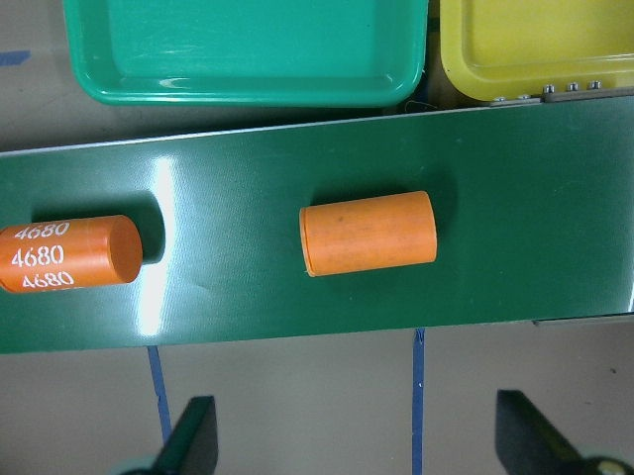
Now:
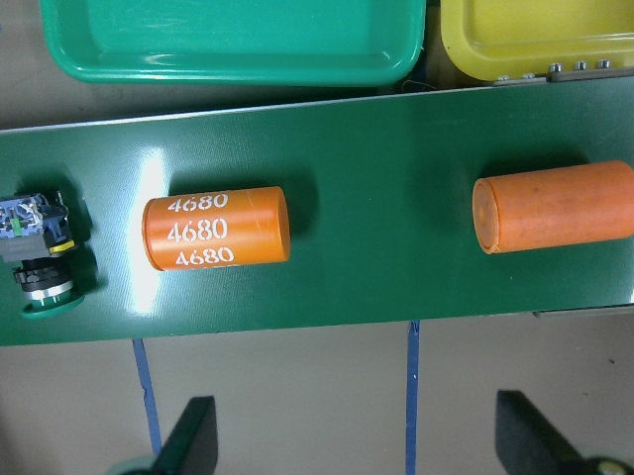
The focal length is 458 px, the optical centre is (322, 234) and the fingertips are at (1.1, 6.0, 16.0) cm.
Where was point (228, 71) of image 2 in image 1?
[239, 94]
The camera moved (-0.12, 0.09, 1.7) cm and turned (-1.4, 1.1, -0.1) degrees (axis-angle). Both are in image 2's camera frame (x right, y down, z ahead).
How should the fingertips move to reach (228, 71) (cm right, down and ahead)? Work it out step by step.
Match in image 1: (239, 94)
Lens distortion: small
Without the rotation = (239, 94) rotated by (1.4, -1.1, 0.1) degrees = (229, 81)
Disparity in y = 81 - 71 = 10 px
Pixels from centre = 81 - 234 = -153 px
Depth = (focal length · move down - pixels from centre · move ahead) / disparity = (458 · 0.09 - (-153) · 1.7) / 10 = (41.22 - (-260.1)) / 10 = 301.32 / 10 = 30.1 cm
Right of the camera = (x - centre x) · depth / focal length = (228 - 322) · 30.1 / 458 = -6.2 cm
Down from the camera = (y - centre y) · depth / focal length = (71 - 234) · 30.1 / 458 = -10.7 cm
From the fingertips = (right, down, depth) - fingertips = (-6.2, -10.7, 30.1) - (1.1, 6.0, 16.0) = (-7.3, -16.7, 14.1) cm
Would closing now pinch that exact spot? no
